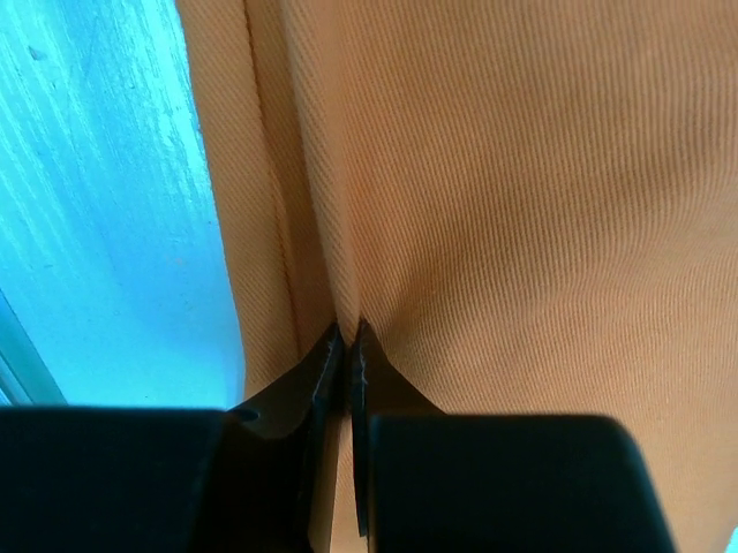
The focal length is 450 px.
Any orange weave in view?
Yes.
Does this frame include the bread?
No.
